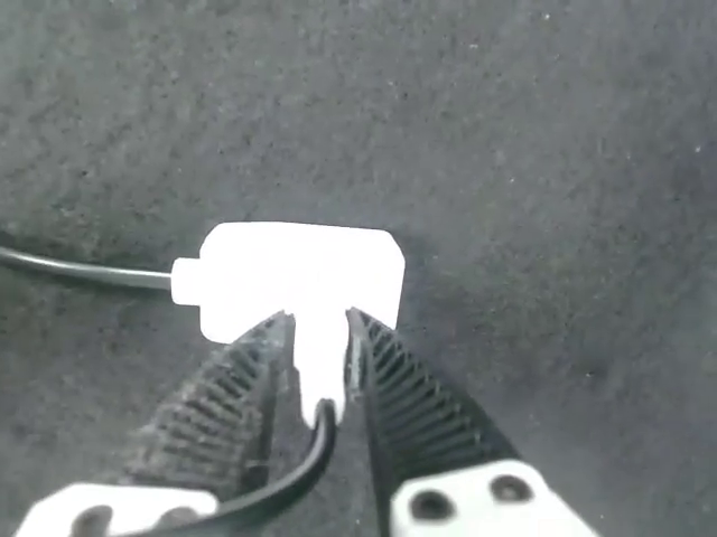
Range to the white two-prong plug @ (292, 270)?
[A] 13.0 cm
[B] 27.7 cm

A

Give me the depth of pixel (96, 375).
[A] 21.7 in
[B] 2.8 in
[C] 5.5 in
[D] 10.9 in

C

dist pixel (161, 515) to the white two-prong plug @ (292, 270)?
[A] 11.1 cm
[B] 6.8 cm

B

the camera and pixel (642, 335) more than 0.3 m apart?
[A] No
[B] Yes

A

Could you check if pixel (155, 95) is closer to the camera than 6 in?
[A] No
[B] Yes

B

